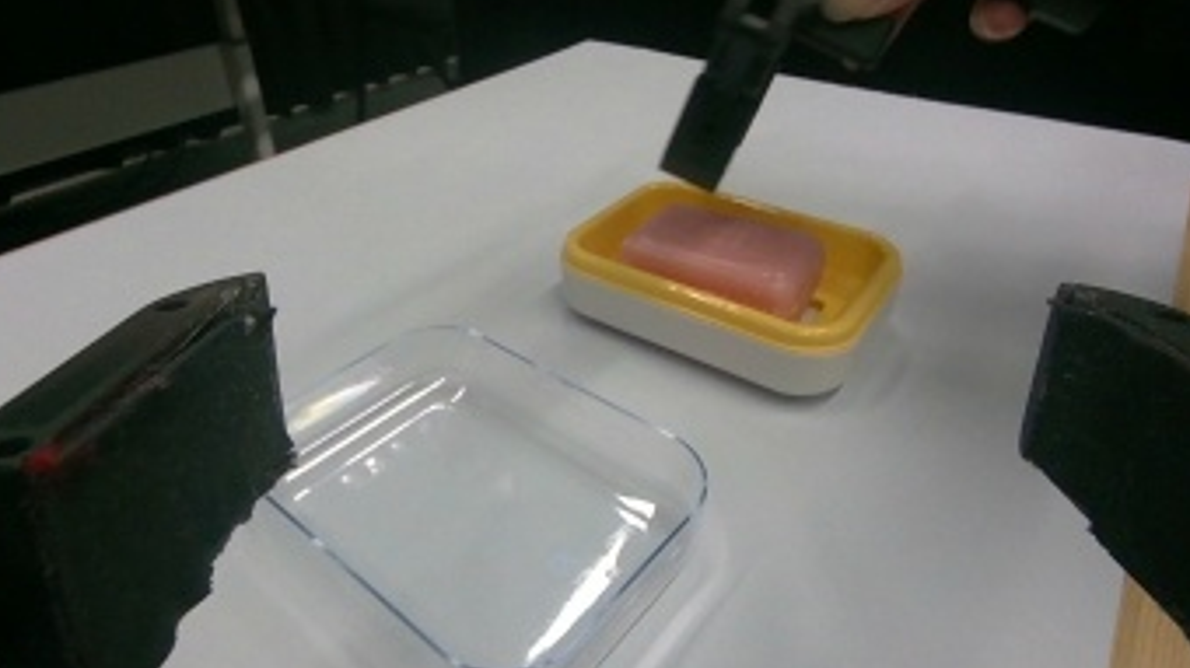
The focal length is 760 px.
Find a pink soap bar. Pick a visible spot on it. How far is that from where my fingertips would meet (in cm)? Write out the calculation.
Where the fingertips would meet: pixel (646, 330), depth ≈ 11.4 cm
Pink soap bar: pixel (747, 260), depth ≈ 30.4 cm
Ahead = object depth - fingertip depth = 30.4 - 11.4 = 19.0 cm
Right of the fingertips ≈ 5.7 cm
Down from the fingertips ≈ -1.5 cm
Total distance = √(ahead² + right² + down²) = √(19.0² + 5.7² + (-1.5)²) = 19.9 cm
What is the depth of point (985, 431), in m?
0.277
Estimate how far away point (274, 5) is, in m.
2.178
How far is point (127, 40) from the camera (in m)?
1.837
